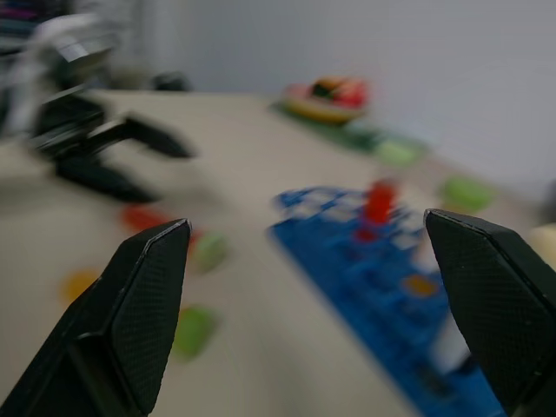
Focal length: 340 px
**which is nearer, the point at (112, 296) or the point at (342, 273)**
The point at (112, 296), by the look of it.

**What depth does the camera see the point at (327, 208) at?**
I'd estimate 346 millimetres.

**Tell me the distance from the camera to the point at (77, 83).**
Depth: 255 millimetres.

